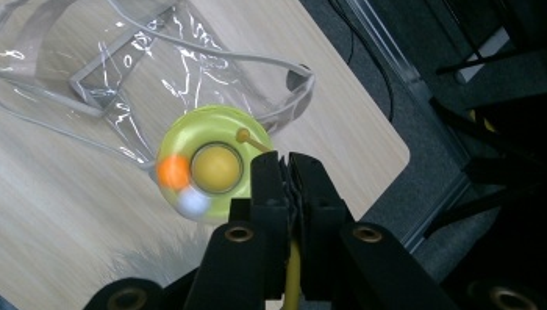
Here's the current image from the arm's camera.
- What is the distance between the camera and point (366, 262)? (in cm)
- around 6.5 centimeters
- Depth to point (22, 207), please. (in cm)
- around 42.3 centimeters
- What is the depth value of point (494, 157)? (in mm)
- around 1587 millimeters
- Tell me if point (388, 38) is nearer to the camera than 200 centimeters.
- yes
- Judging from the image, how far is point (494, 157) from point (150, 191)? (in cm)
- around 161.6 centimeters
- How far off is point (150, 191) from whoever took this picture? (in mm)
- around 479 millimeters
